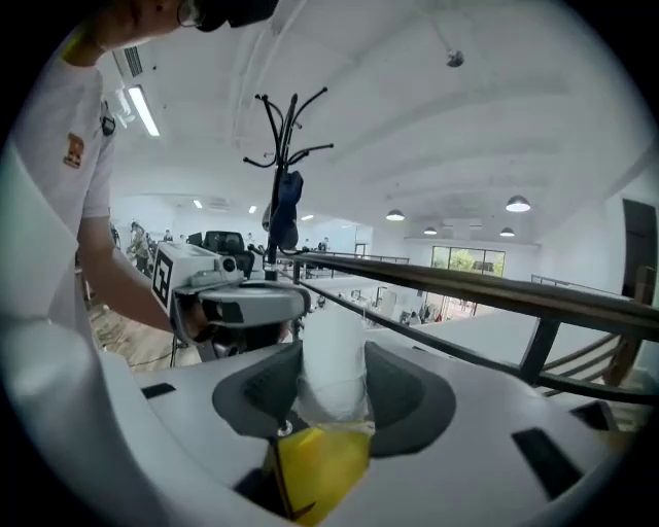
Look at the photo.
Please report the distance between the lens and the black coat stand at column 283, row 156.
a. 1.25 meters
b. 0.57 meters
b
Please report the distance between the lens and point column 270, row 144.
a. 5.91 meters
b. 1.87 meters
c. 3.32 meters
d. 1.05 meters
c
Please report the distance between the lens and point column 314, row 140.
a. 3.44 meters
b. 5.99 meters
a
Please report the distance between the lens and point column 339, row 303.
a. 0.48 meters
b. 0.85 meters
b
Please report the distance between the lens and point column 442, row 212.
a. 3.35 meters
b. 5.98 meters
b
